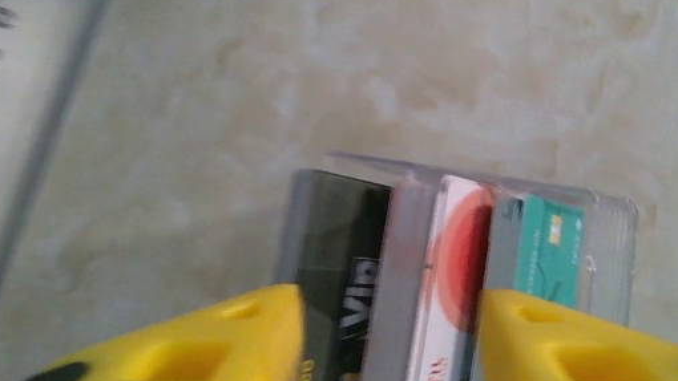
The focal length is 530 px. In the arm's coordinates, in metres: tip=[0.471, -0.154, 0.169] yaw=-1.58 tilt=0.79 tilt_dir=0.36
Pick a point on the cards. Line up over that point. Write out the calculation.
Cards: at (453, 267)
Going straight down, the gripper lands at: (506, 288)
Gap right in the image ≈ -0.009 m
Gap up in the image ≈ 0.009 m
Image right, in the arm's axes = (cos(yaw), sin(yaw)) = (cos(-1.58), sin(-1.58)) = (-0.009, -1.000)
Image up, in the arm's axes = (-sin(yaw), cos(yaw)) = (1.000, -0.009)
Move = gap right · image right + gap up · image up = -0.009 · (-0.009, -1.000) + 0.009 · (1.000, -0.009) = (0.009, 0.009) m
New position = tip + move = (0.471, -0.154) + (0.009, 0.009) = (0.480, -0.145) m
Distance to move = √(0.009² + 0.009²) = 0.013 m
Already lined up (within 0.02 m)? 0.013 < 0.02, so yes
